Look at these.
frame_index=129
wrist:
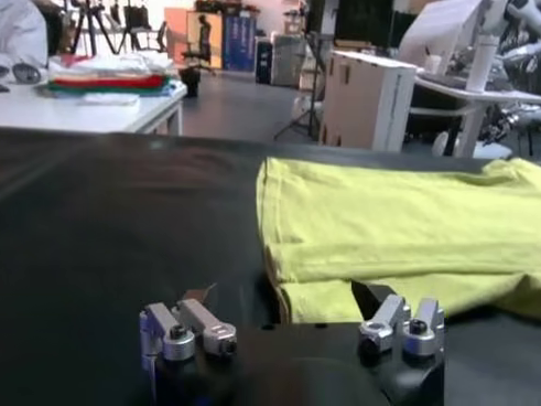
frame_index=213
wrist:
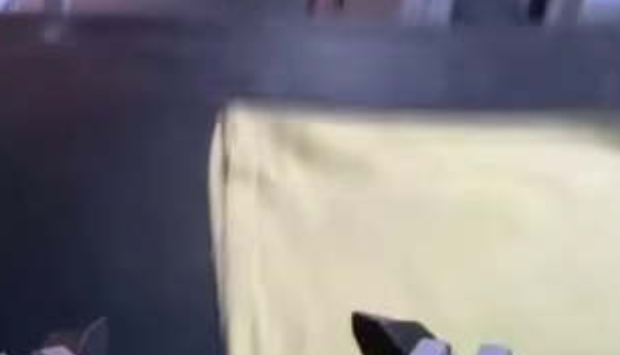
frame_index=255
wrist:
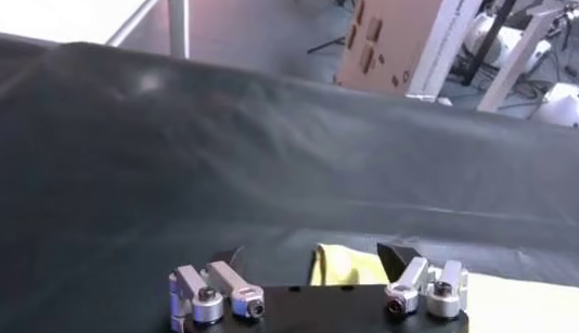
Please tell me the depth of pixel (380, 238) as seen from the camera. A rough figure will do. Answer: The camera depth at pixel (380, 238) is 26 cm.
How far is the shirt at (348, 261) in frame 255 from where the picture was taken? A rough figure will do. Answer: The shirt at (348, 261) in frame 255 sits 24 cm from the camera.
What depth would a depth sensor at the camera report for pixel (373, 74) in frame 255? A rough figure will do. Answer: In camera coordinates, pixel (373, 74) in frame 255 has a depth of 138 cm.
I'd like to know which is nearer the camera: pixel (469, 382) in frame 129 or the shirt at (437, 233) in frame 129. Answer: Measured from the camera, the closer of pixel (469, 382) in frame 129 and the shirt at (437, 233) in frame 129 is pixel (469, 382) in frame 129.
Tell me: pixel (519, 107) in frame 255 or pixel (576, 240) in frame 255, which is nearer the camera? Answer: In the comparison between pixel (519, 107) in frame 255 and pixel (576, 240) in frame 255, the closer to the camera is pixel (576, 240) in frame 255.
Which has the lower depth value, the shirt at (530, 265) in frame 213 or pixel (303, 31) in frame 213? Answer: Between the shirt at (530, 265) in frame 213 and pixel (303, 31) in frame 213, the one closer to the camera is the shirt at (530, 265) in frame 213.
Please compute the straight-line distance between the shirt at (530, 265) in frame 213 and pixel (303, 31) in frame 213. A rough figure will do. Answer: The 3D distance between the shirt at (530, 265) in frame 213 and pixel (303, 31) in frame 213 comes to 35 cm.
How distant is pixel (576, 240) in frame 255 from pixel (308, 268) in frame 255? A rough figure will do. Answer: Pixel (576, 240) in frame 255 lies at a distance from pixel (308, 268) in frame 255 of about 24 cm.
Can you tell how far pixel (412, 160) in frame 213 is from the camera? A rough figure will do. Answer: By my estimate, pixel (412, 160) in frame 213 is 49 cm from the camera.
